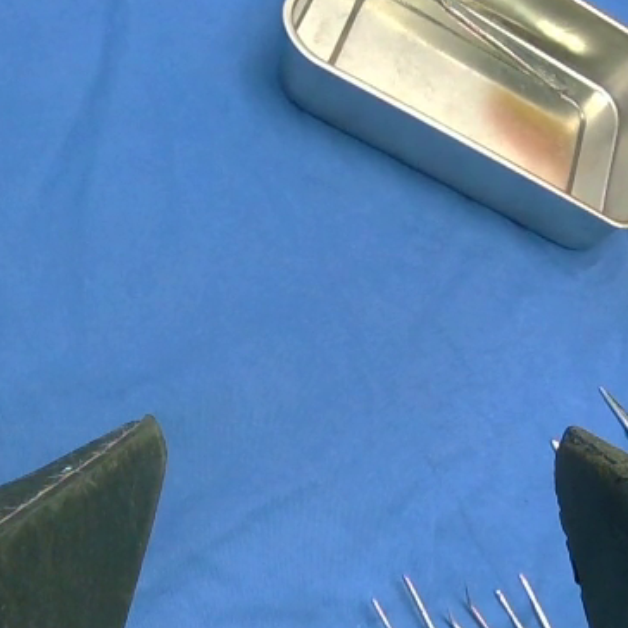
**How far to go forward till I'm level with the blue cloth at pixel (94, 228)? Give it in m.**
Around 0.169 meters forward.

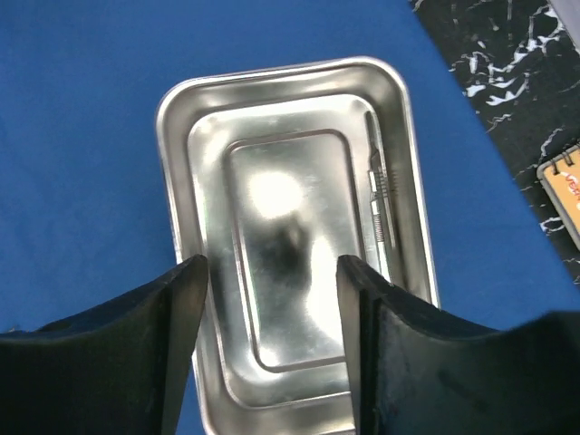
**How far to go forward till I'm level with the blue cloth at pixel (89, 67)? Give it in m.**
Around 0.172 meters forward.

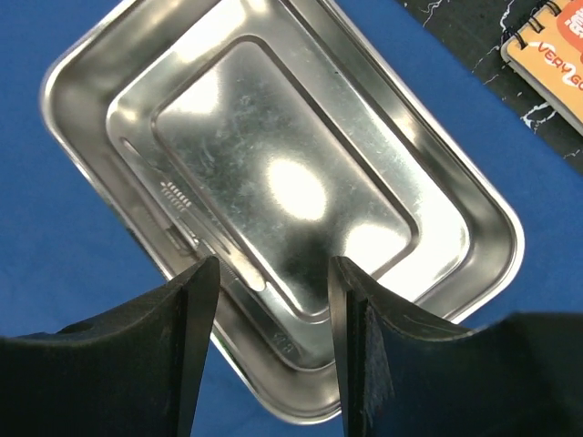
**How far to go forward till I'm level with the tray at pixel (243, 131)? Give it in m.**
Around 0.108 meters forward.

